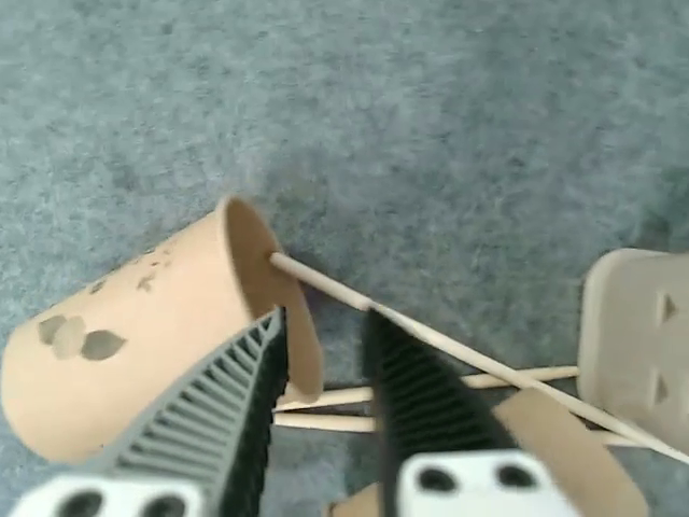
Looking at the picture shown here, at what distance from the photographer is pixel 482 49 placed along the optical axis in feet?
0.697

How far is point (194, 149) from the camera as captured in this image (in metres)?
0.207

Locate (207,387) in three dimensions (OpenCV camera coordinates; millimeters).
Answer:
(-27, 26, 99)

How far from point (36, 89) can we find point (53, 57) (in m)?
0.016

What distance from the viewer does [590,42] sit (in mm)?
215

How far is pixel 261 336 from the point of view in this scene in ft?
0.384

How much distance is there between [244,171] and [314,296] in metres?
0.061

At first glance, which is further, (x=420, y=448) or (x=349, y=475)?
(x=349, y=475)

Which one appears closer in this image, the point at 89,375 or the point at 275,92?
the point at 89,375

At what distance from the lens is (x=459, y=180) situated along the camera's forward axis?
0.208m

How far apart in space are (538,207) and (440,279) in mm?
52

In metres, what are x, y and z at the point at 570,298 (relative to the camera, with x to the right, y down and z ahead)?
(0.096, 0.016, 0.205)

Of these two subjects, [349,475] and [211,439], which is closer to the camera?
[211,439]

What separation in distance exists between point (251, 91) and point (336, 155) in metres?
0.046

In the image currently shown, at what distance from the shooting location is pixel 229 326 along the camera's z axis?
13.7cm

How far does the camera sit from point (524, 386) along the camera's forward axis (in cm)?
20.1

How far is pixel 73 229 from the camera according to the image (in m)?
0.204
